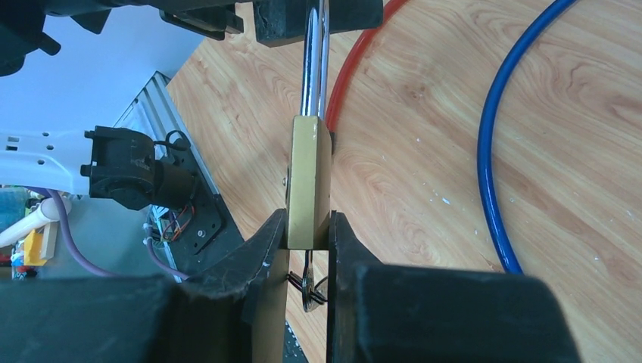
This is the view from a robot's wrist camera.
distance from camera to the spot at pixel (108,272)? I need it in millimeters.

about 542mm

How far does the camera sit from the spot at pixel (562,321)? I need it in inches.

about 1.2in

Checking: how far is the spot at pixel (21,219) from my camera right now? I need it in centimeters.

about 73.8cm

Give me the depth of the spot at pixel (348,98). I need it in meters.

about 0.395m

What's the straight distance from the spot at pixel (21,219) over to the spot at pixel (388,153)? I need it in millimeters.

about 858mm

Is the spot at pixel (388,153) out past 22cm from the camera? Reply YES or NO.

YES

